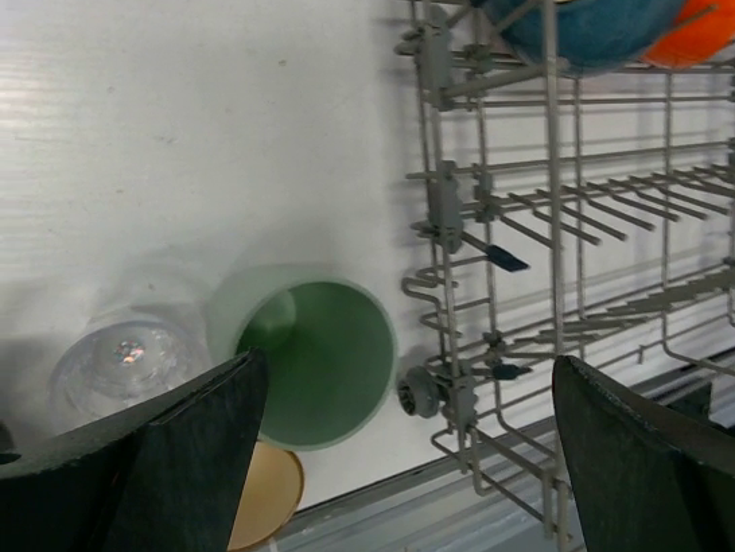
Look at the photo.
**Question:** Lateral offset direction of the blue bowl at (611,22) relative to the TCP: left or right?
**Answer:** right

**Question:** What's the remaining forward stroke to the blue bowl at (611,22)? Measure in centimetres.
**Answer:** 19.1

